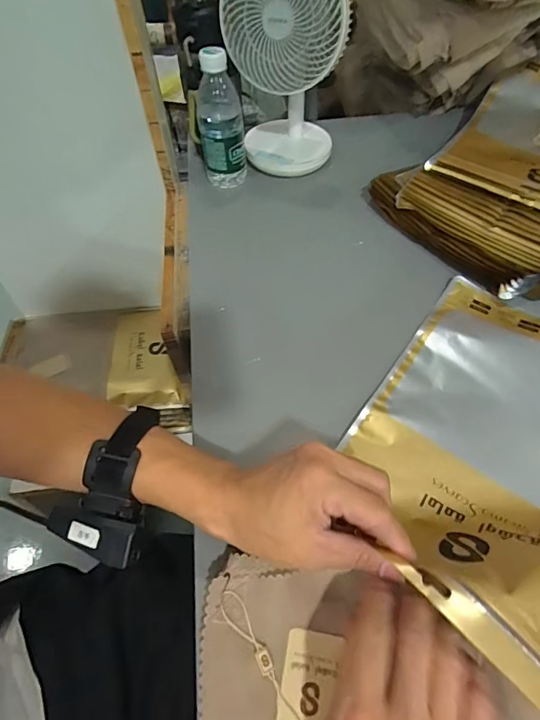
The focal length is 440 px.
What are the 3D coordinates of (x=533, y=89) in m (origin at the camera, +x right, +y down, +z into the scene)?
(0.426, -0.440, 0.659)

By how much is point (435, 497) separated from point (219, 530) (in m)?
0.18

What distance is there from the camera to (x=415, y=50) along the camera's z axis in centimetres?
58.8

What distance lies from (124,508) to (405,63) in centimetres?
70.4

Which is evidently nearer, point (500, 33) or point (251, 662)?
point (251, 662)

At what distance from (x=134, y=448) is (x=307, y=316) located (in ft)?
1.02

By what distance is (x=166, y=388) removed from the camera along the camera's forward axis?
0.78 metres

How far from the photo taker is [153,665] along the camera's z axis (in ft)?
1.28

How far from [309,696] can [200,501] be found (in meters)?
0.14

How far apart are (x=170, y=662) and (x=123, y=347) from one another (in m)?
0.54

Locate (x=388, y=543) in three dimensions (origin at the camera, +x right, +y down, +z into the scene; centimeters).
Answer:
(7.8, 11.8, 29.6)

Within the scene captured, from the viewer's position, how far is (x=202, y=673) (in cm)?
30.4

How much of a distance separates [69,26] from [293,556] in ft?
2.02

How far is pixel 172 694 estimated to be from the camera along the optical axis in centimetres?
38.1

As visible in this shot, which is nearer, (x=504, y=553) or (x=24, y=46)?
(x=504, y=553)

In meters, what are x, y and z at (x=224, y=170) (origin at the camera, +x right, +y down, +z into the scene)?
(-0.066, -0.272, 0.612)

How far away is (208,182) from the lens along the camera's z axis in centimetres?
63.9

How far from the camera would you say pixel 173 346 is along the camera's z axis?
0.51 metres

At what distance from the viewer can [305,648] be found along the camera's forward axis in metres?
0.31

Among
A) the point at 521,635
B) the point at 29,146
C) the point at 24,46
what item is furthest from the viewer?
the point at 29,146

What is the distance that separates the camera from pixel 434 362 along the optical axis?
446mm

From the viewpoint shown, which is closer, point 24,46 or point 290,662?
point 290,662

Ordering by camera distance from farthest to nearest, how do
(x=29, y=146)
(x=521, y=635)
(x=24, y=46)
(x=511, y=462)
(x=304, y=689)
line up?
(x=29, y=146)
(x=24, y=46)
(x=511, y=462)
(x=304, y=689)
(x=521, y=635)
